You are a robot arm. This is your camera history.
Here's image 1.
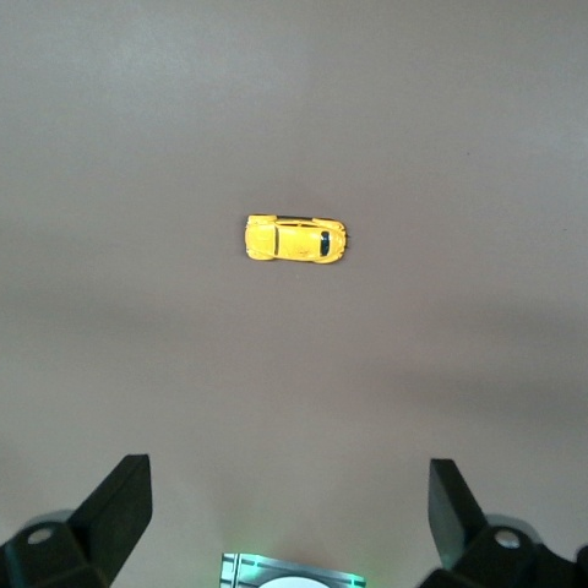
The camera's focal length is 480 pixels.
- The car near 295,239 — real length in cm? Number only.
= 10.7
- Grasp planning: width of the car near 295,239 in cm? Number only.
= 4.4
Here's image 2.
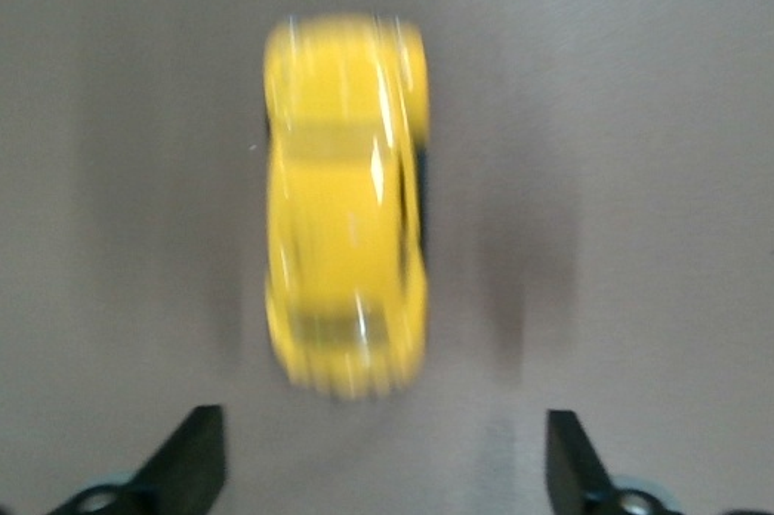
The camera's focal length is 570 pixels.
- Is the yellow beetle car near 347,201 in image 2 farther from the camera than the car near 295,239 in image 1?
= No
